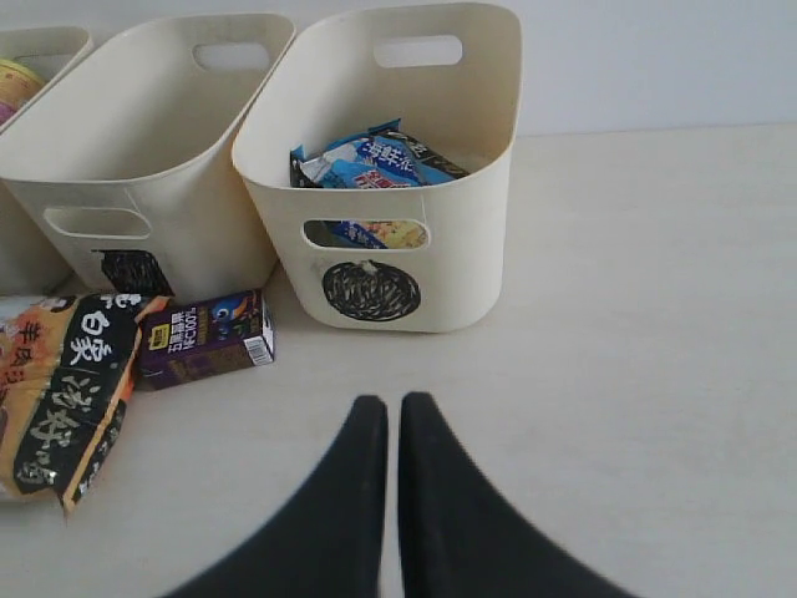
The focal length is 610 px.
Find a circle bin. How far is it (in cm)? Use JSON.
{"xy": [364, 69], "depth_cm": 55.0}
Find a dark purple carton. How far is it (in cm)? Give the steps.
Pixel: (222, 335)
Edges: (140, 354), (271, 323)
Size in pixels = sqrt((271 - 140)**2 + (354 - 323)**2) = 135 px
True size ~ 9.1 cm
Depth = focal length * true size / size in pixels = 610 * 9.1 / 135 = 41.1 cm
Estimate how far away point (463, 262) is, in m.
0.389
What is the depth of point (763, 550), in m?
0.316
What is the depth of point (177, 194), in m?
0.392
